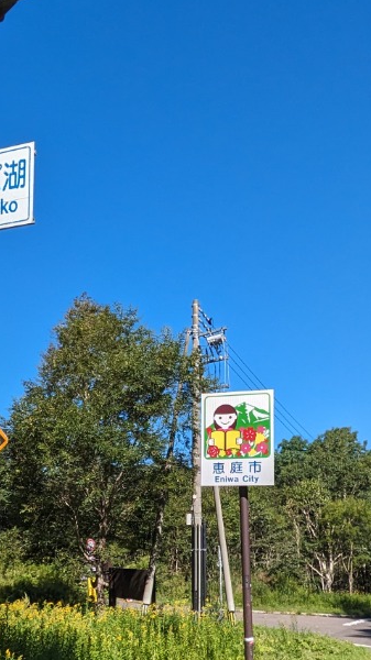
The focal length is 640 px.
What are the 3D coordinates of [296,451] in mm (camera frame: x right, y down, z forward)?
(12708, 14599, 74220)

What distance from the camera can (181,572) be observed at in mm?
31902

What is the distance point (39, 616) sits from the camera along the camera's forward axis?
29.7ft

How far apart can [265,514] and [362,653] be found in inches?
1323

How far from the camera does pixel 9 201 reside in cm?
309

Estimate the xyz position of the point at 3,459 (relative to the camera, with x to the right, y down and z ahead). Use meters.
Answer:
(-5.61, 4.06, 18.91)

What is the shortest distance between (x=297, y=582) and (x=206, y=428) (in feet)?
127

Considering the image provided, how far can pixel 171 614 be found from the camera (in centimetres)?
985

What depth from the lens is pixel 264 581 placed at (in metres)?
40.5

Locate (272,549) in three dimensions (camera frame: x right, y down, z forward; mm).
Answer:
(6760, 17196, 48027)

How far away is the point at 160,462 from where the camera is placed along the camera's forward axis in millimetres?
18652

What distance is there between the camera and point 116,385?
18313 mm

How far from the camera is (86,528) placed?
18.6 metres

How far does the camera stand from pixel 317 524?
171ft
